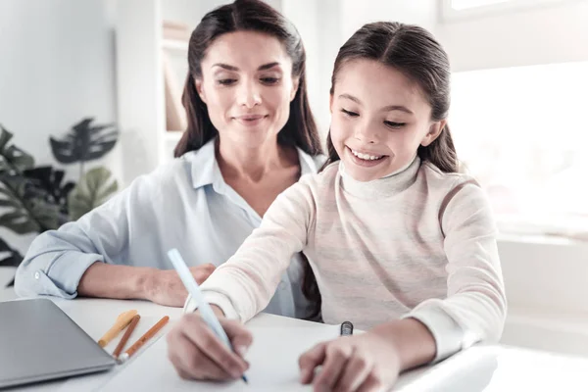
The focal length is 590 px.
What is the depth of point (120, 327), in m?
0.771
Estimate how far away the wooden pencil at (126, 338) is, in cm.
73.6
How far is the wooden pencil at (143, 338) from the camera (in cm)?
72.3
